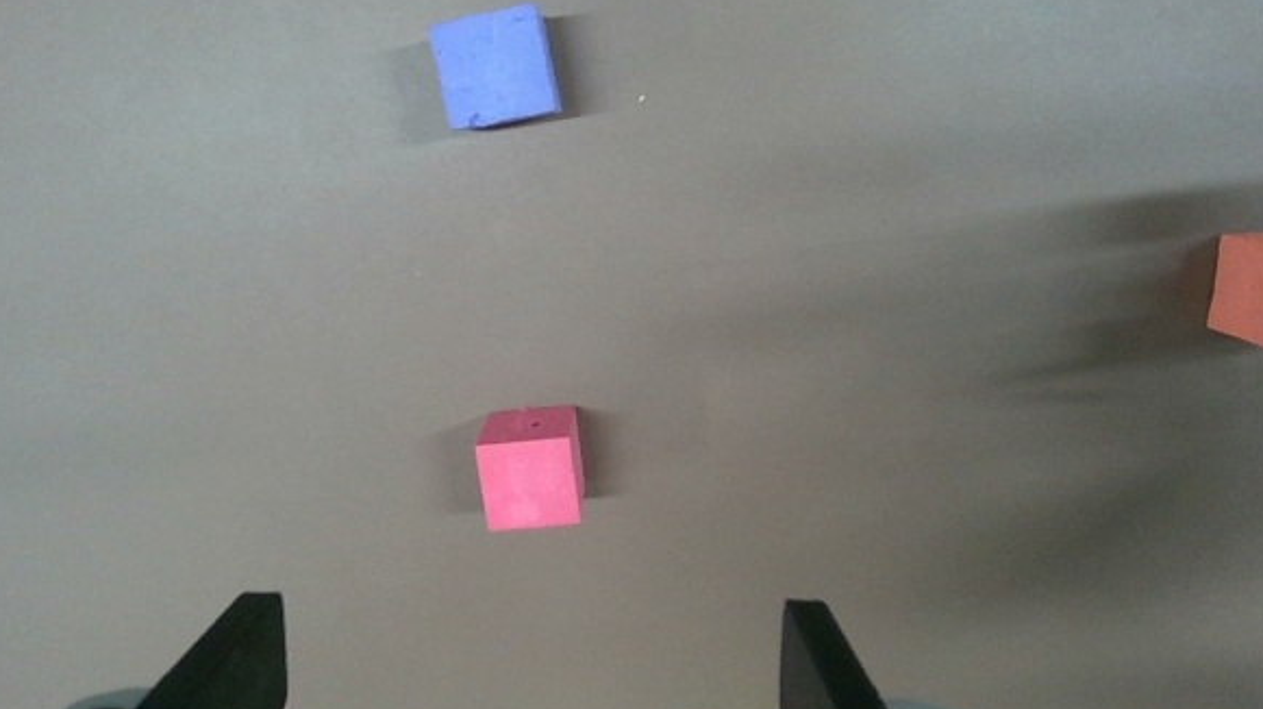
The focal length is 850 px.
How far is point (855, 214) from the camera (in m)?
0.541
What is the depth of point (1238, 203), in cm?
53.2
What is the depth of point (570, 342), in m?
0.568
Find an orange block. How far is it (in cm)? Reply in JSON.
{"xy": [1244, 285], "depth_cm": 52.1}
